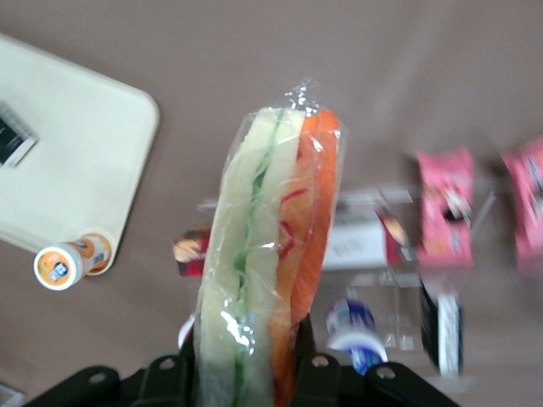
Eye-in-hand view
Operator: Roughly how far is the point at (41, 306) from the sandwich seen at (266, 258) in the actual scene?
A: 22.6 cm B: 56.6 cm C: 35.7 cm D: 14.2 cm
Robot: B: 56.6 cm
Operator: Which has the lower depth value, the point at (10, 92) or the sandwich seen at (266, 258)?
A: the sandwich seen at (266, 258) B: the point at (10, 92)
Robot: A: the sandwich seen at (266, 258)
Operator: i need the depth for the point at (41, 306)
A: 23.9 cm B: 36.7 cm C: 56.4 cm D: 15.6 cm
Robot: C: 56.4 cm
Operator: Estimate the distance between the camera and the point at (480, 152).
A: 45.3 cm B: 88.1 cm
Robot: A: 45.3 cm
Operator: Give me the depth of the point at (67, 11).
A: 24.2 cm B: 49.6 cm
Robot: B: 49.6 cm
Operator: How far is the point at (199, 135) from where the picture was taken?
A: 24.9 cm B: 98.8 cm C: 49.6 cm
Robot: C: 49.6 cm
Operator: What's the distance from my viewpoint to the point at (530, 104)?
A: 90.1 cm B: 21.3 cm C: 43.8 cm
Robot: C: 43.8 cm
